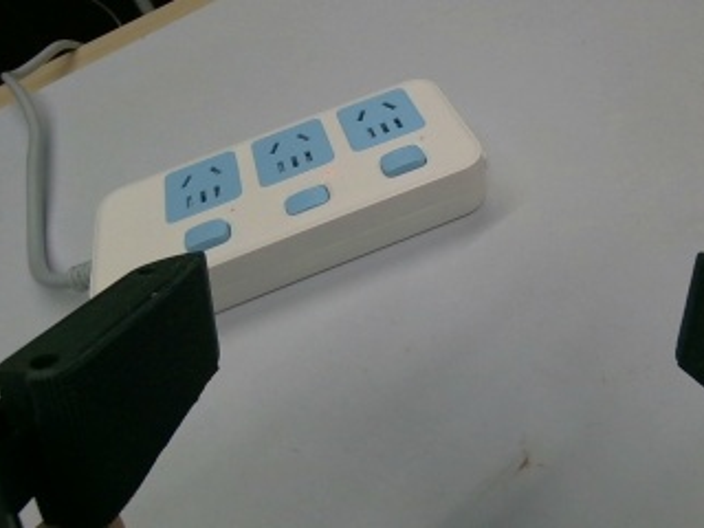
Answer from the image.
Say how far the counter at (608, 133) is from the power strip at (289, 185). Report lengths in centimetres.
15 centimetres
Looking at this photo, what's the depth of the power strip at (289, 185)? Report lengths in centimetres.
20 centimetres
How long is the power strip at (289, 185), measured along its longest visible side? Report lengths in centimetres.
16 centimetres
